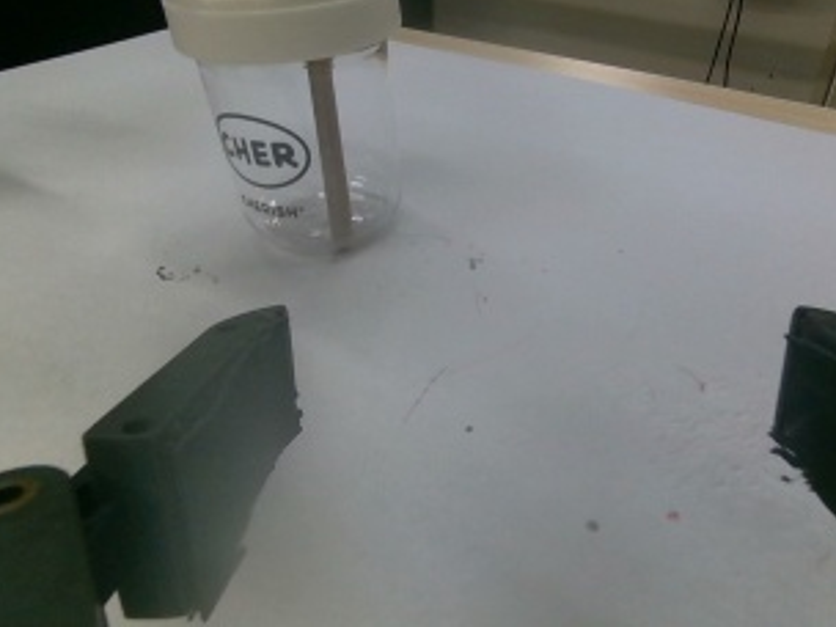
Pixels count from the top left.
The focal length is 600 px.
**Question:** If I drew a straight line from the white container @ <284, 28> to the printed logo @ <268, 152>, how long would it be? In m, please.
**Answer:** I get 0.047 m.

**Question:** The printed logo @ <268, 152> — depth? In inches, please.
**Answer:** It's about 8.7 in away.

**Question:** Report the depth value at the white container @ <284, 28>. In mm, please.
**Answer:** The depth is 189 mm.

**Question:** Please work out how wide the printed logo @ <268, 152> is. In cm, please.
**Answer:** 3.5 cm

